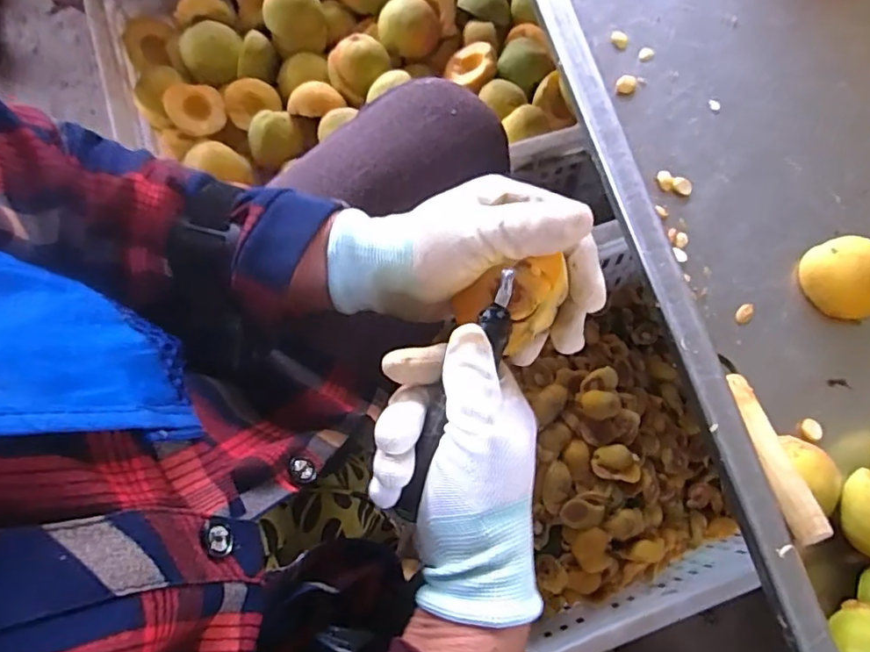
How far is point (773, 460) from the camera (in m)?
0.341
